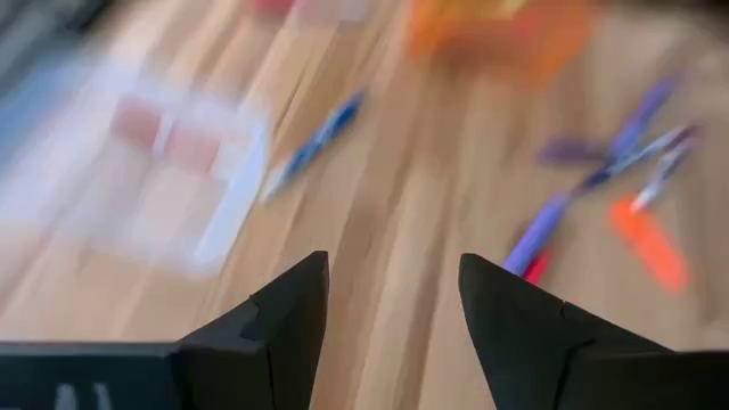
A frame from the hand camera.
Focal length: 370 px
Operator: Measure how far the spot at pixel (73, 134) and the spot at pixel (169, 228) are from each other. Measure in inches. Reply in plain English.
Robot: The 3D distance between the spot at pixel (73, 134) and the spot at pixel (169, 228) comes to 5.3 inches.
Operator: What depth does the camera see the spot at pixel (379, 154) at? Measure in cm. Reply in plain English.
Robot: From the viewpoint of this photo, the spot at pixel (379, 154) is 34.7 centimetres away.
